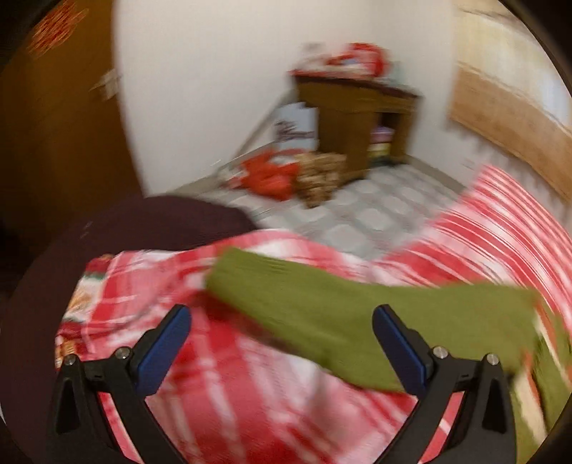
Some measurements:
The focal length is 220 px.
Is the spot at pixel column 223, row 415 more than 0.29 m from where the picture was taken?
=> No.
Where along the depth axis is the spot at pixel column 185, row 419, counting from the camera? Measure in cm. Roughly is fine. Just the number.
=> 11
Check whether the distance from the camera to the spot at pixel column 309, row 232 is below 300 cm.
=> Yes.
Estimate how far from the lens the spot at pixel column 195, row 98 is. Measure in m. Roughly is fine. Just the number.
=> 1.01
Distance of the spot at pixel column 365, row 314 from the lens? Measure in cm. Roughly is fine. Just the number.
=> 17
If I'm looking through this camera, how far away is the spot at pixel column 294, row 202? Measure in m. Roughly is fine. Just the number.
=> 1.33
